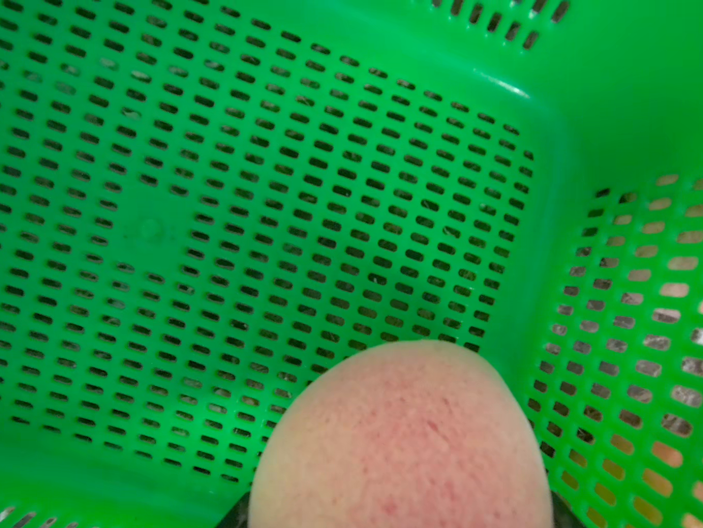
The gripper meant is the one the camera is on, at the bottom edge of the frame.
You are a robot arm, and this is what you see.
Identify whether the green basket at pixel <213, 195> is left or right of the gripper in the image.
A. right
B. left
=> B
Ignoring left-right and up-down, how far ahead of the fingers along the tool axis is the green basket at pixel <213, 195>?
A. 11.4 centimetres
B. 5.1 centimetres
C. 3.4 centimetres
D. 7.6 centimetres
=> D
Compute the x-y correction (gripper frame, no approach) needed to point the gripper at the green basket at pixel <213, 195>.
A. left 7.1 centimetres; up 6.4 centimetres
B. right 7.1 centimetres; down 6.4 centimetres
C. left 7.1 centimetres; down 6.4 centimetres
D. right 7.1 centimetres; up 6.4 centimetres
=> A
